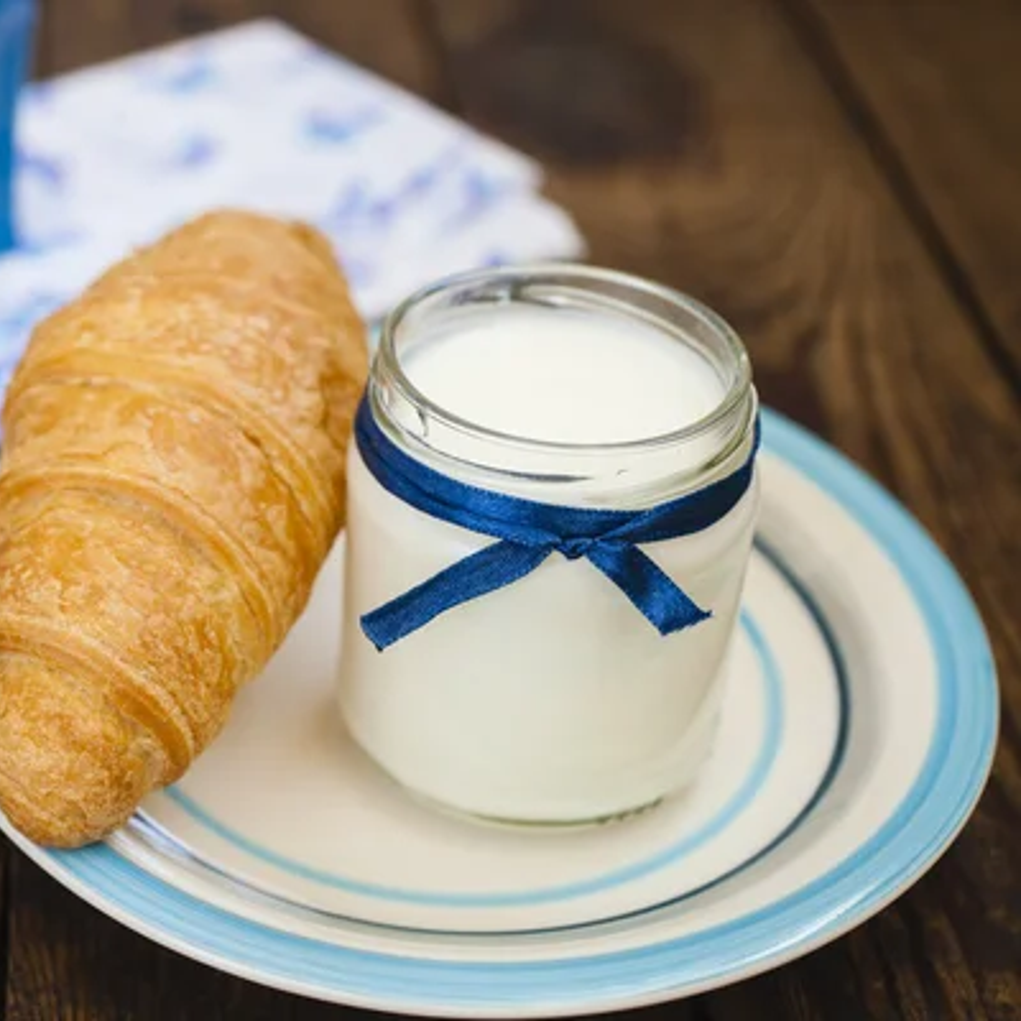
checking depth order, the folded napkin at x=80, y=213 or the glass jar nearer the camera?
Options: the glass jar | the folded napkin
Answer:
the glass jar
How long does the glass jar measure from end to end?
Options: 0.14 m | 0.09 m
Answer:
0.09 m
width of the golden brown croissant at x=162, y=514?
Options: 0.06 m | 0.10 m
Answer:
0.06 m
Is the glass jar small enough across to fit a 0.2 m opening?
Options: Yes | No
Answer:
Yes
